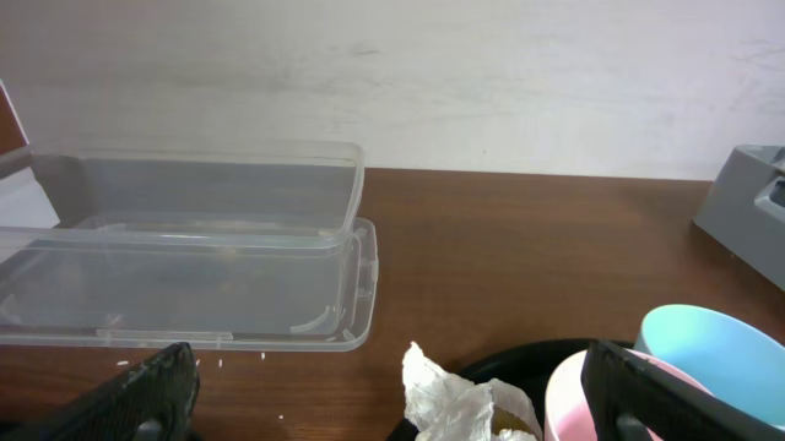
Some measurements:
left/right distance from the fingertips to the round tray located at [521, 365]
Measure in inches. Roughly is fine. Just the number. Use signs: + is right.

4

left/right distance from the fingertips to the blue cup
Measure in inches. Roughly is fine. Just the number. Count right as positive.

8

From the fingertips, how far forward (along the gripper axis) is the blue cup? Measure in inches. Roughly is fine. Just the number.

4

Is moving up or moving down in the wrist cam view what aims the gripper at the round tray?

down

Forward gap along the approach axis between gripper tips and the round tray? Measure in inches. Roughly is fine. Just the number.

6

